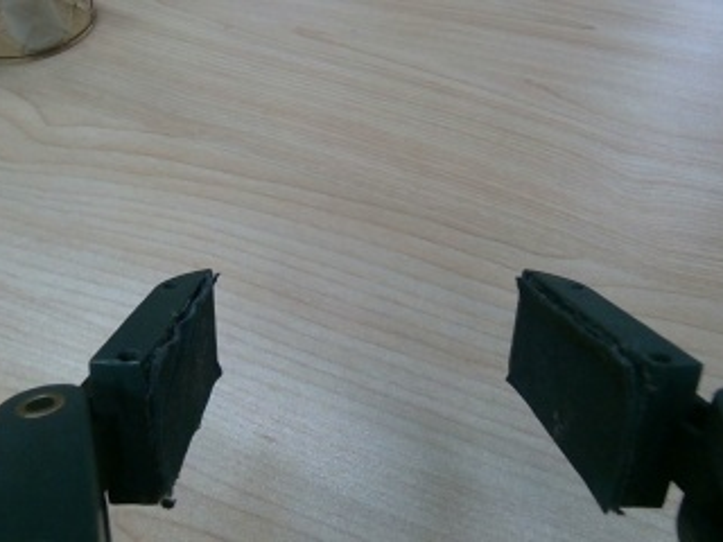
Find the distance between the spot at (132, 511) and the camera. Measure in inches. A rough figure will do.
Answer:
5in
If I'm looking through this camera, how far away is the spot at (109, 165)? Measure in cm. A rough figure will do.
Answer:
19cm
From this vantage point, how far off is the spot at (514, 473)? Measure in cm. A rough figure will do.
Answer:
14cm
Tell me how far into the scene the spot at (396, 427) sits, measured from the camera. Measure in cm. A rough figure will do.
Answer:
14cm
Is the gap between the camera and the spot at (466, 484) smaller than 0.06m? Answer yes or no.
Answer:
no
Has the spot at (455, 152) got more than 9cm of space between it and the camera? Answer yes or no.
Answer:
yes
